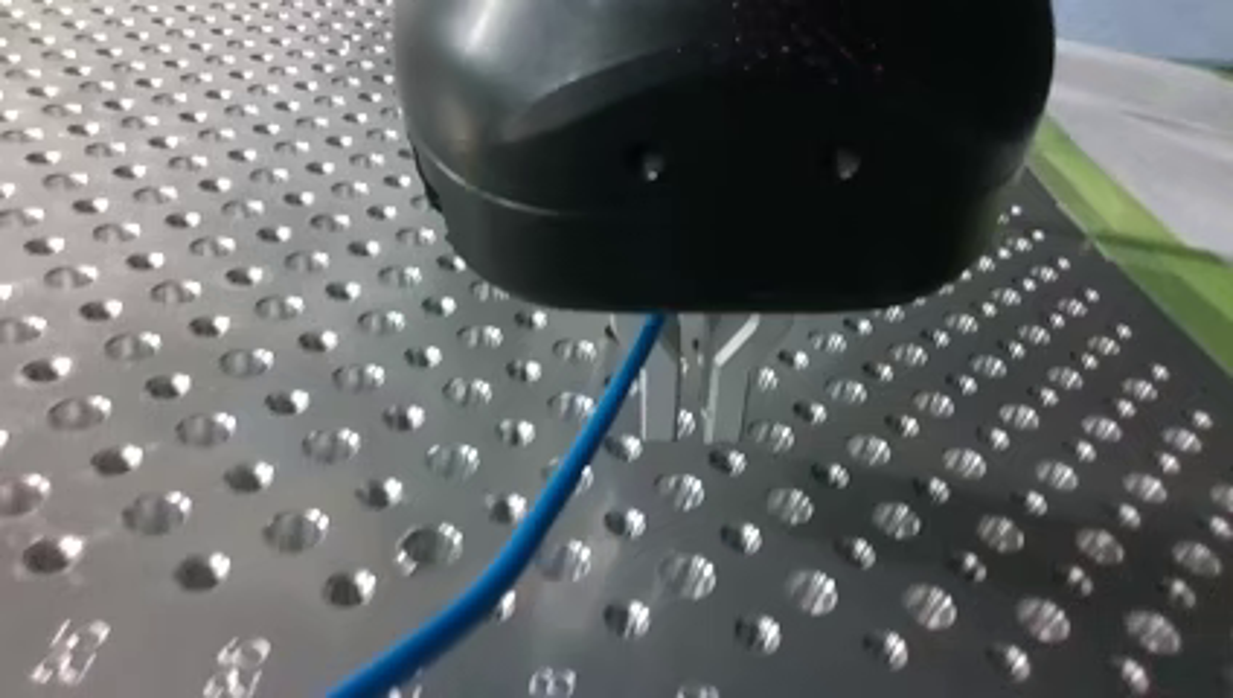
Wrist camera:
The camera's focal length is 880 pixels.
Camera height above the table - 10 centimetres.
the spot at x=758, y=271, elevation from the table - 6 centimetres.
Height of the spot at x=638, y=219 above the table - 7 centimetres.
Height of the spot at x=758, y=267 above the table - 6 centimetres.
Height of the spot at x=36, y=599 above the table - 0 centimetres.
